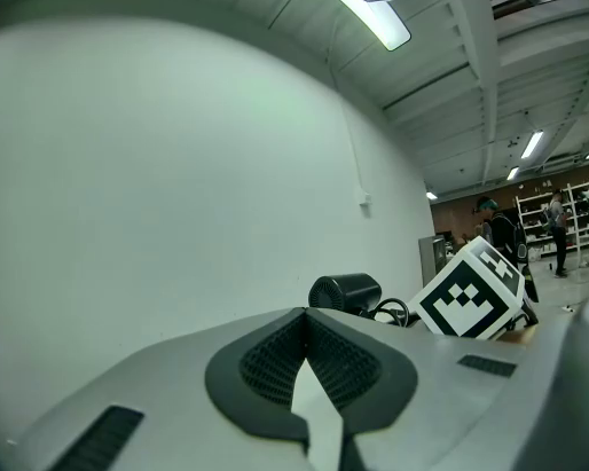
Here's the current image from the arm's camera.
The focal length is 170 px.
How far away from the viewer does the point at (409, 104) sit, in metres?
Around 1.576m.
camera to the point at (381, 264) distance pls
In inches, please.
Around 40.9in.
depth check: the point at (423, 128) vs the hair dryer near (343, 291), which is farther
The point at (423, 128).
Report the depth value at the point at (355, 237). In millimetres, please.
Around 905mm.
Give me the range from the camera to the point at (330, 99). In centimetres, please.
Around 98.2cm.
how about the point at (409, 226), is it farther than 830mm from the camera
Yes.
